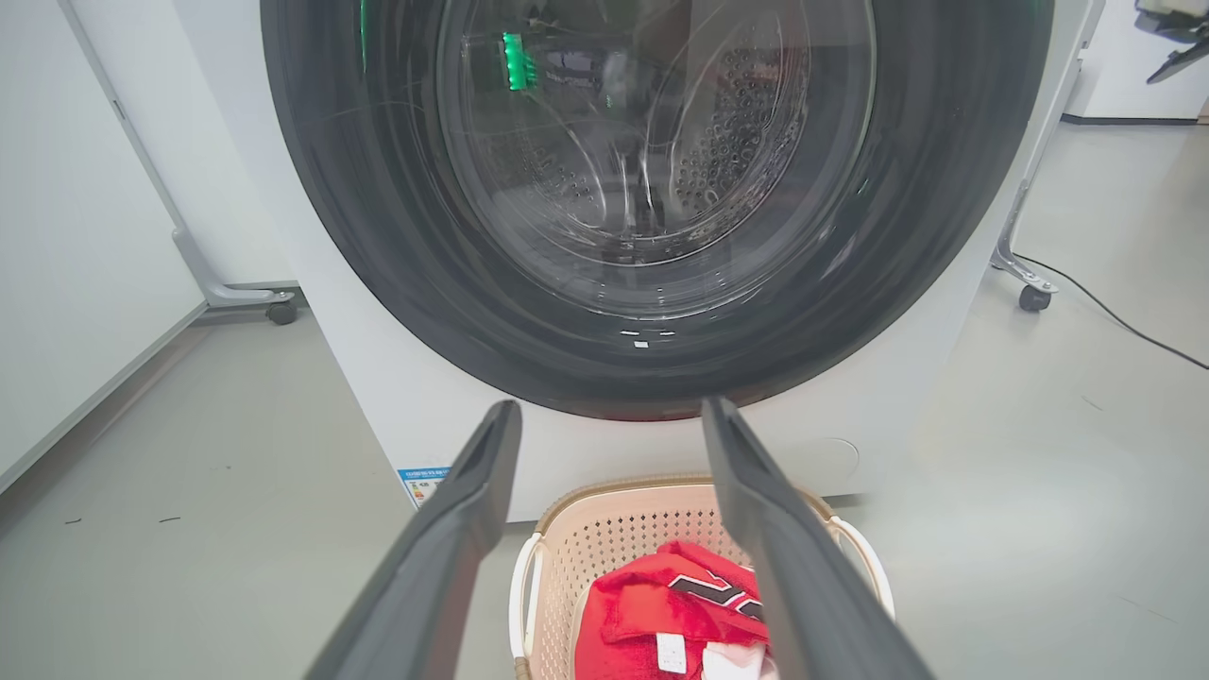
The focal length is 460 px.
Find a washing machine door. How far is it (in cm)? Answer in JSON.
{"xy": [378, 237], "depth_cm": 31.8}
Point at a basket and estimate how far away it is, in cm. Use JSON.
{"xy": [614, 492], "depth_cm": 45.6}
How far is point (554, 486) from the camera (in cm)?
52.7
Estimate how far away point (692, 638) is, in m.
0.379
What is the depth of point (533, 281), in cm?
38.8
